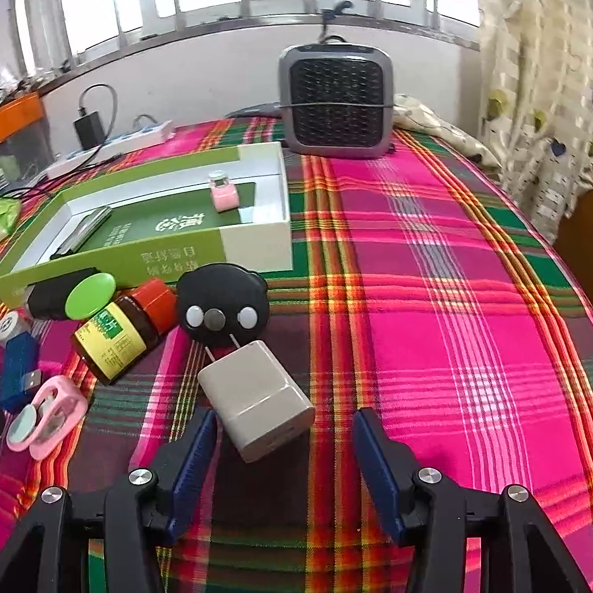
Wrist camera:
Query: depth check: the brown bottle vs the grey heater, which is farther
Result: grey heater
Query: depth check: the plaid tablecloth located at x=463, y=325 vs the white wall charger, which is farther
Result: plaid tablecloth
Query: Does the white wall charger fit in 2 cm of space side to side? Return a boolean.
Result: False
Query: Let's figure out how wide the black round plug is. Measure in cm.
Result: 4.6
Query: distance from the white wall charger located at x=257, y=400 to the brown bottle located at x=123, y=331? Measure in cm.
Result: 7.1
